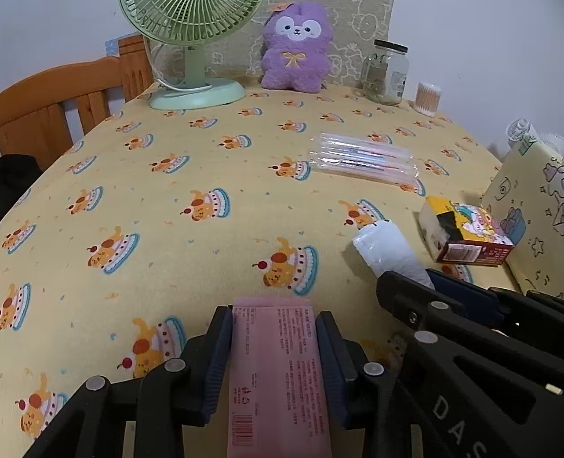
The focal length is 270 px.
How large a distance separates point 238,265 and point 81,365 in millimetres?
108

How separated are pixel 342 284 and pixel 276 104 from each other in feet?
1.154

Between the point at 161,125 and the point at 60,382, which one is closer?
the point at 60,382

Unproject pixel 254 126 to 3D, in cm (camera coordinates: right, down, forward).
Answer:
(-3.3, -12.9, 32.4)

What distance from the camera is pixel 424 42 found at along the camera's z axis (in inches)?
19.53

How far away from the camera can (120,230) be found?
6.73 inches

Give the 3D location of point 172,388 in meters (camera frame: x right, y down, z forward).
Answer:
(-0.031, 0.045, 0.063)

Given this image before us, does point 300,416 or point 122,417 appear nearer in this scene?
point 122,417

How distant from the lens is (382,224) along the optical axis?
14.9 cm

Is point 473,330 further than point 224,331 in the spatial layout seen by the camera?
No

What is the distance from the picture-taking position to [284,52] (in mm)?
450

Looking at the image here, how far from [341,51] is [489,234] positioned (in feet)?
1.850

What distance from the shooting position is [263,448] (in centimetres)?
7.3

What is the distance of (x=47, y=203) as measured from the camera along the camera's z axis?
0.190m

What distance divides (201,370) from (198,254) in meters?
0.096

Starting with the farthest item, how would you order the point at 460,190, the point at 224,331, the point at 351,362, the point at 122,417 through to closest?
the point at 460,190 > the point at 224,331 > the point at 351,362 > the point at 122,417

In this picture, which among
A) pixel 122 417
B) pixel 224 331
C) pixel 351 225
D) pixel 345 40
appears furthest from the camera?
pixel 345 40

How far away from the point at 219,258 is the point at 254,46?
0.574 m

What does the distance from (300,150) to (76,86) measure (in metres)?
0.665

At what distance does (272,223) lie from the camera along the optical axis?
7.36 inches

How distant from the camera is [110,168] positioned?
0.237 meters

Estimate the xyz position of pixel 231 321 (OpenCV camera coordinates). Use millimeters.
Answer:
(-23, 41, 115)

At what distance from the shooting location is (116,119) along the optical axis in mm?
357
